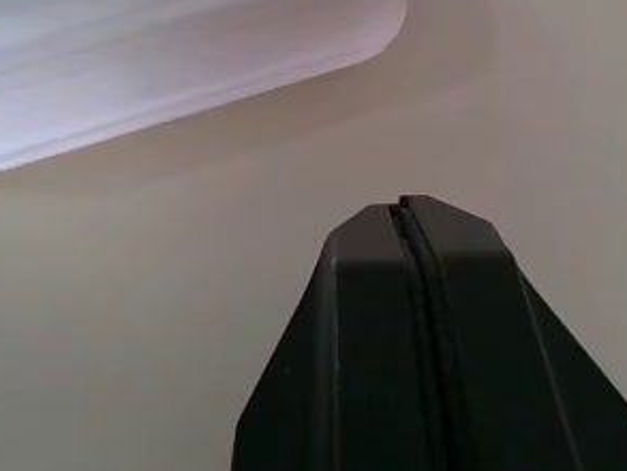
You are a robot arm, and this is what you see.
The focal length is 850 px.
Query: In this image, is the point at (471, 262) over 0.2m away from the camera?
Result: no
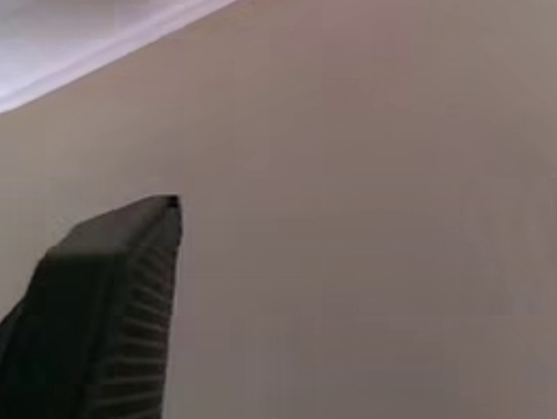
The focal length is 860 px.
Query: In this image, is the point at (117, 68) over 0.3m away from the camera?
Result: no
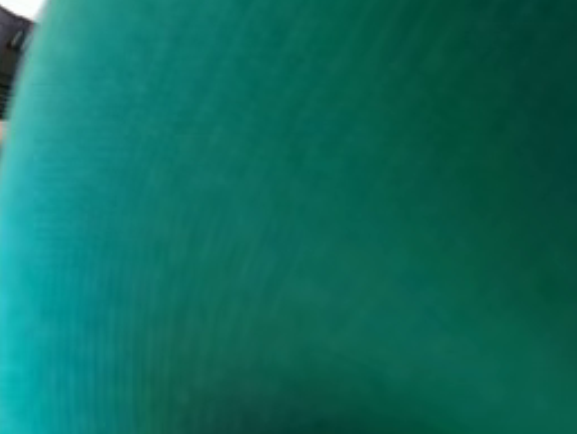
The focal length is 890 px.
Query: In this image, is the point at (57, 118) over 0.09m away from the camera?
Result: no
